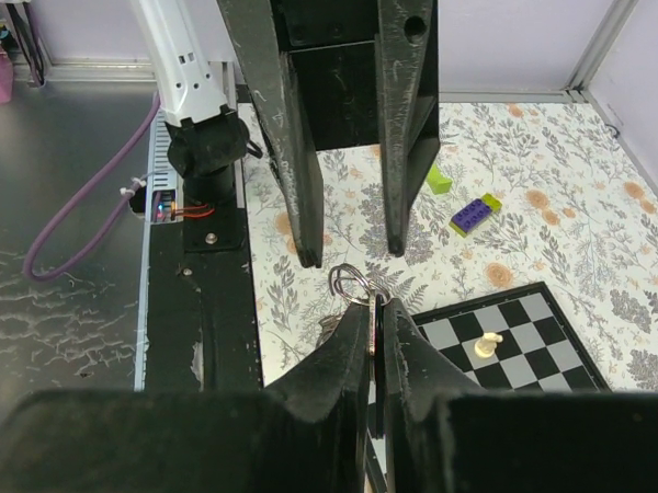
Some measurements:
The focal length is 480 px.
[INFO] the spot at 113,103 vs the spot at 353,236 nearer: The spot at 353,236
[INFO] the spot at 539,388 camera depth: 53.3 centimeters
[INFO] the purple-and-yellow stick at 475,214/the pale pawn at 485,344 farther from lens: The purple-and-yellow stick
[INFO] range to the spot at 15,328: 54.7 centimeters
